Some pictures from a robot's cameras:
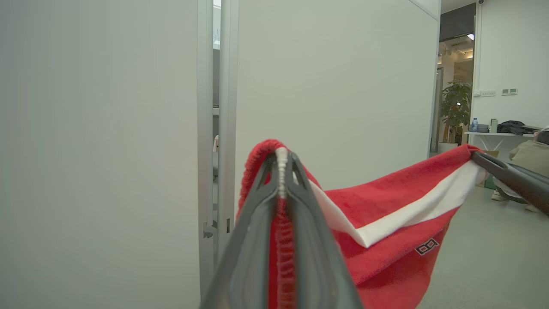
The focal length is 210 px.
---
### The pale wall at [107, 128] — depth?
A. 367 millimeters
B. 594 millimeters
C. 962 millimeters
A

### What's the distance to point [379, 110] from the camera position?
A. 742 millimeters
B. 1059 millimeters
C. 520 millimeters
A

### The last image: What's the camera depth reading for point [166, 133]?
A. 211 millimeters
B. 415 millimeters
B

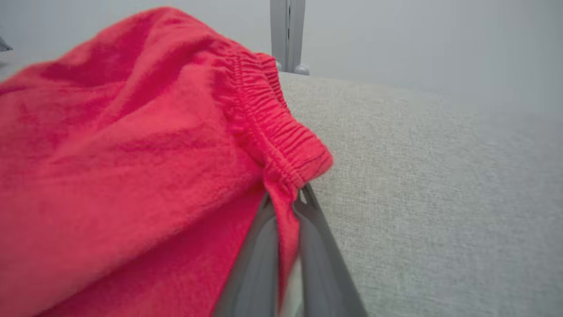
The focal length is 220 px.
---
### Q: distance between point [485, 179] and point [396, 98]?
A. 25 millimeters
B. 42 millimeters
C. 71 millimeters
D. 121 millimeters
D

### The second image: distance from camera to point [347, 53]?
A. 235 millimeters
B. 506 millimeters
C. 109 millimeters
B

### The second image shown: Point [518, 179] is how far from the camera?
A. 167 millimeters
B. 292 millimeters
A

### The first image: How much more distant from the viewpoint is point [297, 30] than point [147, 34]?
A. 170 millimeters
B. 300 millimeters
A

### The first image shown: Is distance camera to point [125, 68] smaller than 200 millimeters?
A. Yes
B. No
B

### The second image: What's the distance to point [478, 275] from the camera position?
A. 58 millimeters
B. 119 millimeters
B

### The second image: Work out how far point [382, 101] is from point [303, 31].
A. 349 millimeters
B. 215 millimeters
A

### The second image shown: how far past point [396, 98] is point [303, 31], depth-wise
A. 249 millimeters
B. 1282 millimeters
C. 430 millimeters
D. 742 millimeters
A

